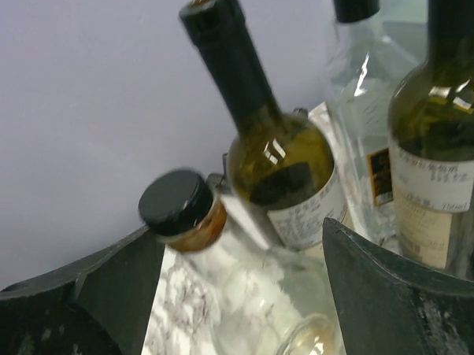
**Question:** Suppose the arm on whichever side of the frame is closer handles the wine bottle @ 446,106. Is that the right-side arm?
**Answer:** yes

**Question:** Which side of the wine bottle @ 446,106, right or left in the camera view, faces away from the black cap @ 175,202?
**Answer:** right

